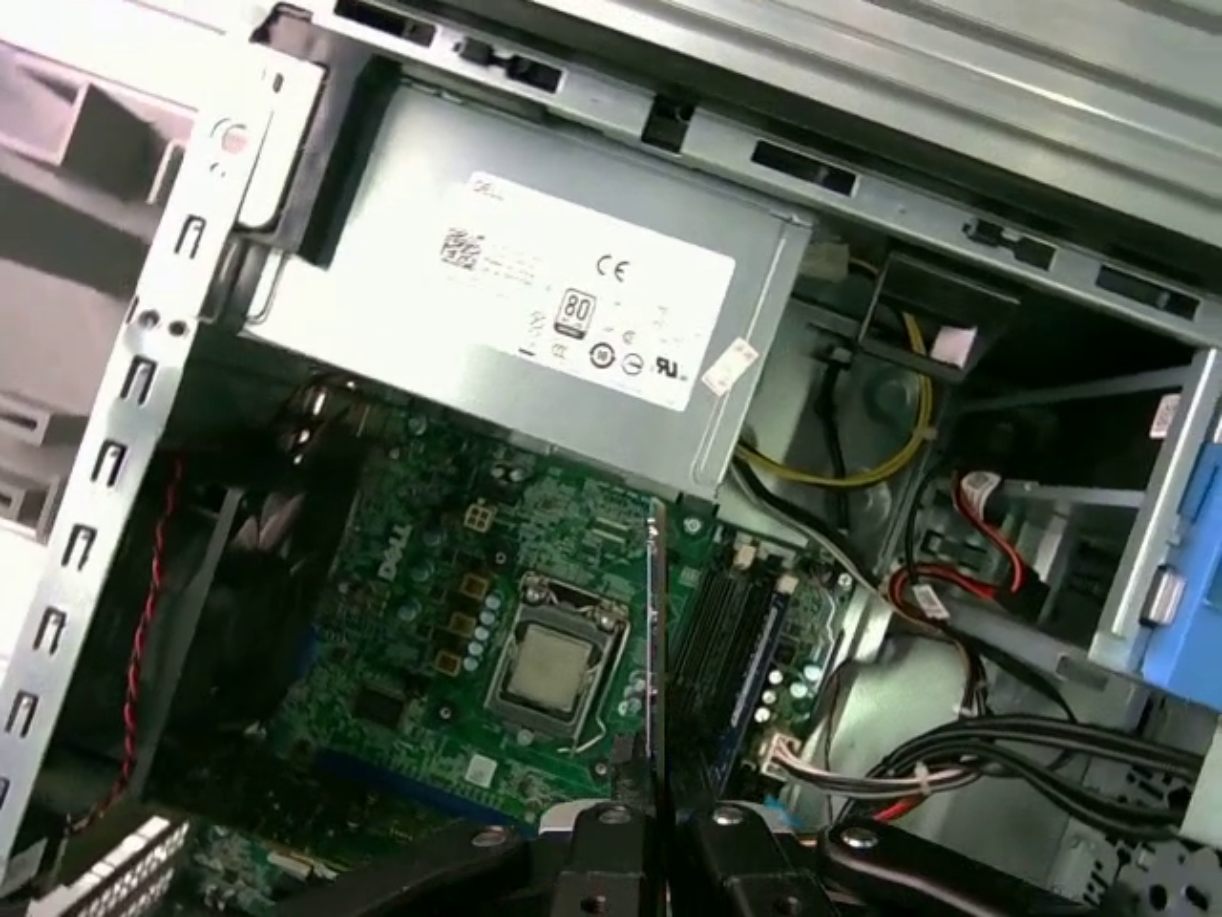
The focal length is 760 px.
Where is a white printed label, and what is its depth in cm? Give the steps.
Position in the image: (596, 297)
Edges: (439, 243), (708, 336)
Apparent size = sqrt((708 - 439)**2 + (336 - 243)**2) = 285 px
Actual size ~ 7.5 cm
Distance from the camera = focal length * actual size / apparent size = 760 * 7.5 / 285 = 20.0 cm
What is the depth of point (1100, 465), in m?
0.229
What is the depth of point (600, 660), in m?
0.336
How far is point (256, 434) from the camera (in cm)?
25.2
